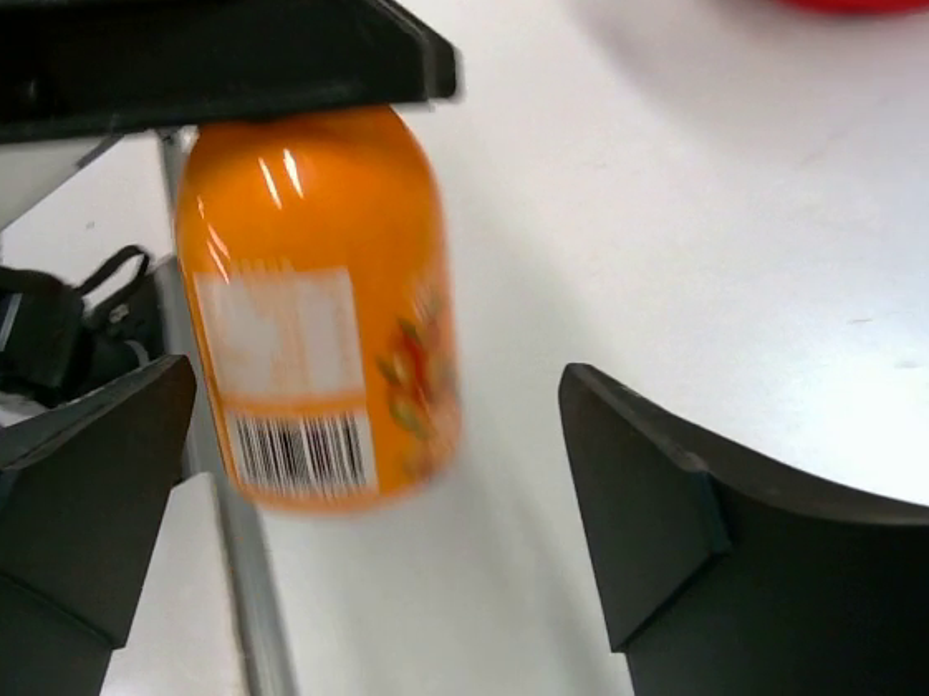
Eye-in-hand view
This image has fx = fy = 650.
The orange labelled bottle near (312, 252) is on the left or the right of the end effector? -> left
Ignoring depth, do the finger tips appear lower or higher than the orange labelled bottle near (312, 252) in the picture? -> lower
